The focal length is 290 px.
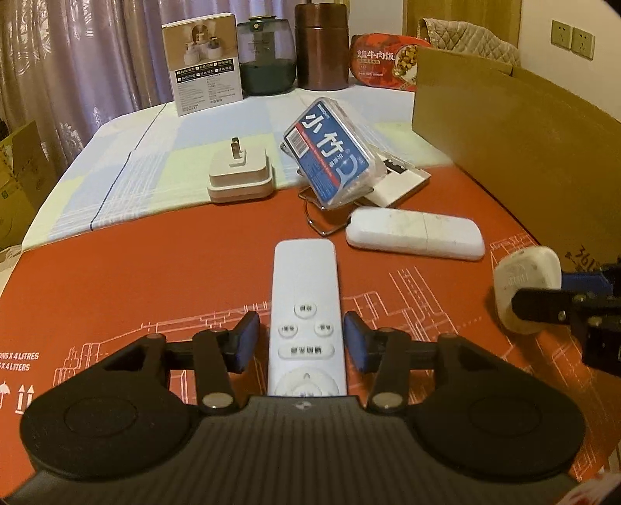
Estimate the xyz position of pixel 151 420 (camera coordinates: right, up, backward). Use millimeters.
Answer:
(-33, -37, -49)

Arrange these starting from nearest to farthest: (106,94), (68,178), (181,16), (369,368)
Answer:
(369,368), (68,178), (181,16), (106,94)

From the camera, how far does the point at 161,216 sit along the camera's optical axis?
10.37 inches

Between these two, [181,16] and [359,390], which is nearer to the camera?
[359,390]

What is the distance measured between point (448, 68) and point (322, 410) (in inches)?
14.09

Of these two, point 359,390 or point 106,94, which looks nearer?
point 359,390

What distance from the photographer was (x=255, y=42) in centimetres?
44.3

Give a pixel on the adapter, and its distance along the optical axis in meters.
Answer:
(519, 272), 0.135 meters

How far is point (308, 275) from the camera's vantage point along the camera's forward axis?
16.9cm

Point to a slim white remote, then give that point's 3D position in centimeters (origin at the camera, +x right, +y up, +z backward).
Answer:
(305,279), at (0.1, -1.8, -16.6)

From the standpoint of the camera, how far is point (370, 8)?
64.9 centimetres

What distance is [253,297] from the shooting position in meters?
0.192

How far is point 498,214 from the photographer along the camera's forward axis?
0.246 metres

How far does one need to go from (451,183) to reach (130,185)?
1.236 ft

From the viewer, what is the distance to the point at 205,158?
340 millimetres

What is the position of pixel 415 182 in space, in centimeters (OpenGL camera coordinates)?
(11.6, 6.8, -28.1)

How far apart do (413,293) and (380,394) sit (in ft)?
0.445

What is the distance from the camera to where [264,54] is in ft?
1.519

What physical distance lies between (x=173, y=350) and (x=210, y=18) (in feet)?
1.762
